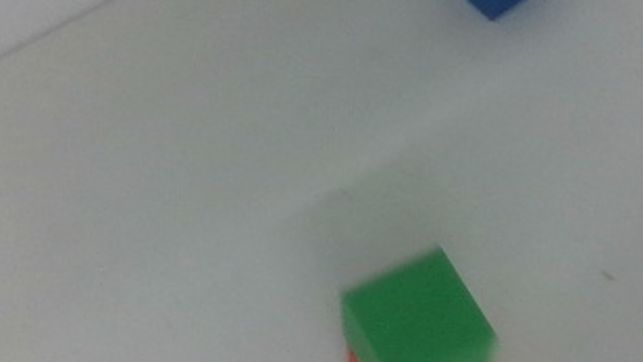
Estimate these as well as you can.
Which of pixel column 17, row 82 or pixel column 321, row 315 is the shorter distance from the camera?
pixel column 321, row 315
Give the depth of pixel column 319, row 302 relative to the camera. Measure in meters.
0.524
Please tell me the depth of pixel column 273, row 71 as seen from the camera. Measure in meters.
0.618
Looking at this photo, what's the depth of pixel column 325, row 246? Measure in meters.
0.544
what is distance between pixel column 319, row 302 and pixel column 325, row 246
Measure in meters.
0.036
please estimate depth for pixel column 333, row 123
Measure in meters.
0.592
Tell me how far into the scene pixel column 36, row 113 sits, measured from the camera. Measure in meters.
0.607
